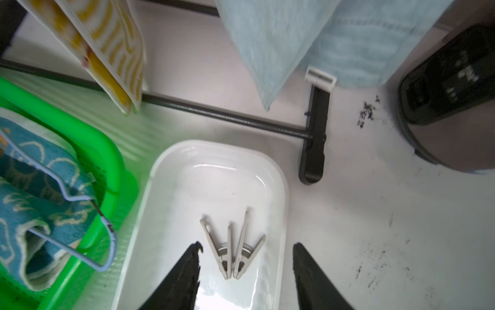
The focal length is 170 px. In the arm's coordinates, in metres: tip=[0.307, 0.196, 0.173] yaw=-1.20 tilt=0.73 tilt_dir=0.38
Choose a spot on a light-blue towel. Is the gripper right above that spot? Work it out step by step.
Light-blue towel: pixel (354, 38)
Where the gripper would land: (247, 222)
Offset right in the image ~ 0.068 m
Offset up in the image ~ 0.120 m
Image right, in the arm's axes = (cos(yaw), sin(yaw)) = (cos(-1.20), sin(-1.20)) = (0.362, -0.932)
Image up, in the arm's axes = (-sin(yaw), cos(yaw)) = (0.932, 0.362)
Move = offset right * image right + offset up * image up = 0.068 * (0.362, -0.932) + 0.120 * (0.932, 0.362) = (0.136, -0.020) m
Goal = tip + move = (0.307, 0.196) + (0.136, -0.020) = (0.443, 0.176) m
Length of the move = sqrt(0.136**2 + (-0.020)**2) = 0.137 m
Lined up (within 0.02 m)? 0.137 >= 0.02, so no
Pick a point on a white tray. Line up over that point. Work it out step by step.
White tray: pixel (208, 179)
Where the gripper would land: (247, 222)
Offset right in the image ~ -0.058 m
Offset up in the image ~ 0.057 m
Image right, in the arm's axes = (cos(yaw), sin(yaw)) = (cos(-1.20), sin(-1.20)) = (0.362, -0.932)
Image up, in the arm's axes = (-sin(yaw), cos(yaw)) = (0.932, 0.362)
Move = offset right * image right + offset up * image up = -0.058 * (0.362, -0.932) + 0.057 * (0.932, 0.362) = (0.032, 0.075) m
Goal = tip + move = (0.307, 0.196) + (0.032, 0.075) = (0.339, 0.271) m
Length of the move = sqrt(0.032**2 + 0.075**2) = 0.082 m
Lined up already (within 0.02 m)? 0.082 >= 0.02, so no
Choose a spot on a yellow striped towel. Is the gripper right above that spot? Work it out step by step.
Yellow striped towel: pixel (93, 26)
Where the gripper would land: (247, 222)
Offset right in the image ~ -0.134 m
Offset up in the image ~ 0.160 m
Image right, in the arm's axes = (cos(yaw), sin(yaw)) = (cos(-1.20), sin(-1.20)) = (0.362, -0.932)
Image up, in the arm's axes = (-sin(yaw), cos(yaw)) = (0.932, 0.362)
Move = offset right * image right + offset up * image up = -0.134 * (0.362, -0.932) + 0.160 * (0.932, 0.362) = (0.101, 0.183) m
Goal = tip + move = (0.307, 0.196) + (0.101, 0.183) = (0.408, 0.379) m
Length of the move = sqrt(0.101**2 + 0.183**2) = 0.209 m
Lined up (within 0.02 m)? 0.209 >= 0.02, so no
